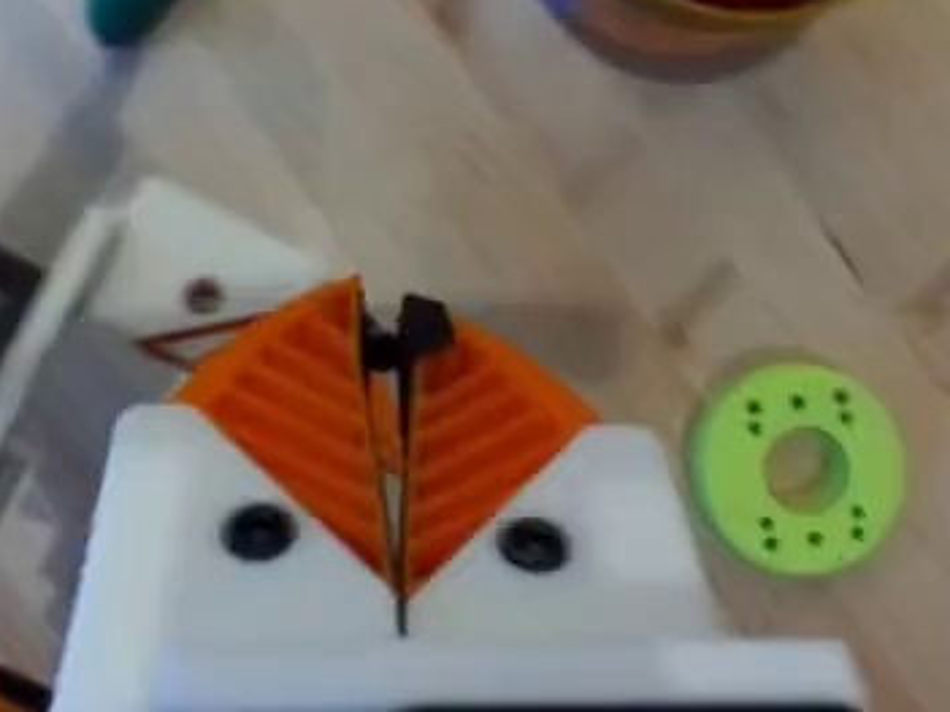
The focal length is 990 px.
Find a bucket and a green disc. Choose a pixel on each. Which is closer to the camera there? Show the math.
Bucket: pixel (669, 33), depth ≈ 37.3 cm
Green disc: pixel (813, 529), depth ≈ 41.5 cm
Comparison: 37.3 < 41.5
Closer to the camera: bucket
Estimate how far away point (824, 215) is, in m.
0.440
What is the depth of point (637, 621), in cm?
12.3
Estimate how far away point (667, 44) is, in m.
0.390
